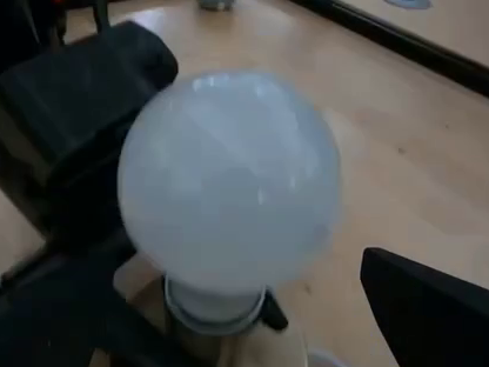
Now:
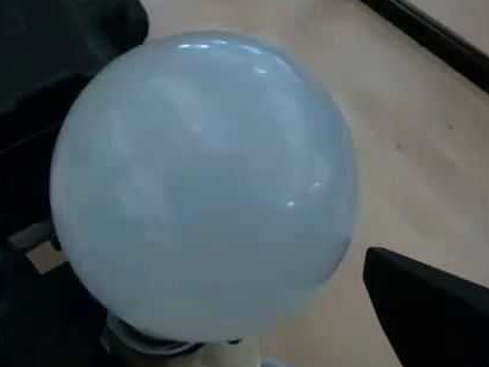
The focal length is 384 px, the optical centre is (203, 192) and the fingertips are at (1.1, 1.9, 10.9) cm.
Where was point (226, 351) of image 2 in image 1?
[273, 339]
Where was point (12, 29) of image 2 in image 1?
[84, 82]
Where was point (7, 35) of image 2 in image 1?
[82, 86]
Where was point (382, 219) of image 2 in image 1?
[392, 215]
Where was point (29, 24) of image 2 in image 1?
[95, 76]
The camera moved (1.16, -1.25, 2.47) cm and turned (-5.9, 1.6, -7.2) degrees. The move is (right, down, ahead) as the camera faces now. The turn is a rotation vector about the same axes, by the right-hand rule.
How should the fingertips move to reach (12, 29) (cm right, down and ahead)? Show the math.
Match in image 1: (84, 82)
Lens distortion: small
With the camera's turn undone = (84, 82) rotated by (5.9, -1.6, 7.2) degrees = (85, 21)
Shift in x = 85 - 12 = 73 px
Pixels from centre = 85 - 203 = -118 px
Depth = (focal length · move right - pixels from centre · move ahead) / shift = (384 · 1.16 - (-118) · 2.47) / 73 = (445.44 - (-291.46)) / 73 = 736.9 / 73 = 10.1 cm
Right of the camera = (x - centre x) · depth / focal length = (12 - 203) · 10.1 / 384 = -5.0 cm
Down from the camera = (y - centre y) · depth / focal length = (29 - 192) · 10.1 / 384 = -4.3 cm
From the fingertips = (right, down, depth) - fingertips = (-5.0, -4.3, 10.1) - (1.1, 1.9, 10.9) = (-6.1, -6.2, -0.8) cm
Would the fingertips close on that exact spot? no
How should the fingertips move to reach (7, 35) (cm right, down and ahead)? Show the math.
Match in image 1: (82, 86)
Lens distortion: small
With the camera's turn undone = (82, 86) rotated by (5.9, -1.6, 7.2) degrees = (83, 25)
Shift in x = 83 - 7 = 76 px
Pixels from centre = 83 - 203 = -120 px
Depth = (focal length · move right - pixels from centre · move ahead) / shift = (384 · 1.16 - (-120) · 2.47) / 76 = (445.44 - (-296.4)) / 76 = 741.84 / 76 = 9.8 cm
Right of the camera = (x - centre x) · depth / focal length = (7 - 203) · 9.8 / 384 = -5.0 cm
Down from the camera = (y - centre y) · depth / focal length = (35 - 192) · 9.8 / 384 = -4.0 cm
From the fingertips = (right, down, depth) - fingertips = (-5.0, -4.0, 9.8) - (1.1, 1.9, 10.9) = (-6.1, -5.9, -1.1) cm
Would the fingertips close on that exact spot? no
